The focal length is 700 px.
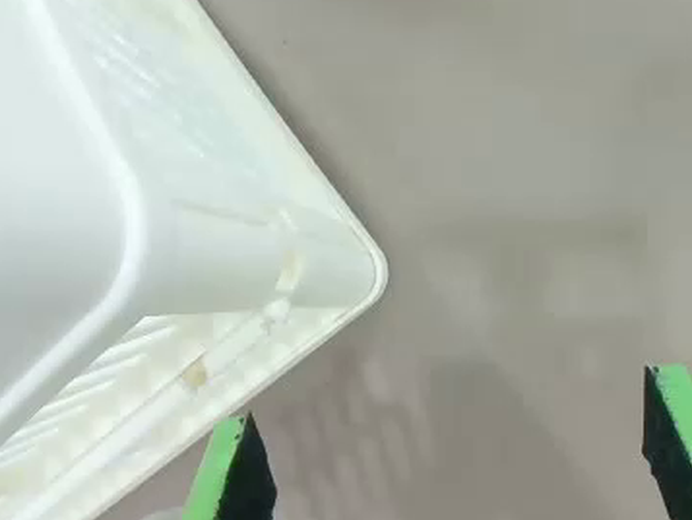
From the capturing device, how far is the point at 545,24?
0.802ft

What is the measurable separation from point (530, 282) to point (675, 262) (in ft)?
0.175

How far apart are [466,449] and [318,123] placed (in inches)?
5.03

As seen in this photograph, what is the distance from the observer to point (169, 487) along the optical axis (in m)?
0.247

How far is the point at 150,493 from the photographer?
0.814ft

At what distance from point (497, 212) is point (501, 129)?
3.0 centimetres

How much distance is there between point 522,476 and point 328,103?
15.1cm

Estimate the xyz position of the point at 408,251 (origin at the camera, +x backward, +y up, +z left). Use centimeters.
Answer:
(-24.5, 0.3, -2.2)

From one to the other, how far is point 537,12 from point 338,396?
0.159m

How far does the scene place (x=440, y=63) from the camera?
0.818 ft

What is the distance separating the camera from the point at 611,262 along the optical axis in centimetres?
23.4

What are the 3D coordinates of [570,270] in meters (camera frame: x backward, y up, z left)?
(-0.236, -0.004, -0.078)

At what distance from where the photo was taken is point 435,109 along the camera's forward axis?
248mm

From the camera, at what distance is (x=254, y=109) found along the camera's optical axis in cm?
24.1

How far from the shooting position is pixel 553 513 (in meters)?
0.230

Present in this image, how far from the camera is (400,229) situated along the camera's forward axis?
0.246m

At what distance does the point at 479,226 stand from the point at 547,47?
0.072 meters

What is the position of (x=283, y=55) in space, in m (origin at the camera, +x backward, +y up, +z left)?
(-0.259, 0.077, 0.024)
